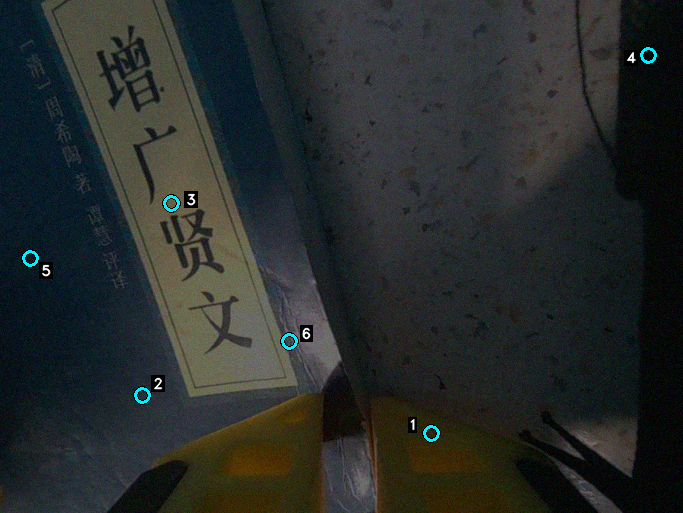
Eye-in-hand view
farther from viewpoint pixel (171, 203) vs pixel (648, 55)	Pixel (171, 203)
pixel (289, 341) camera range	88mm
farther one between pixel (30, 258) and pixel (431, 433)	Pixel (30, 258)
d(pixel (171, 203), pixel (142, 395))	50mm
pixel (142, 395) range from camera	104mm
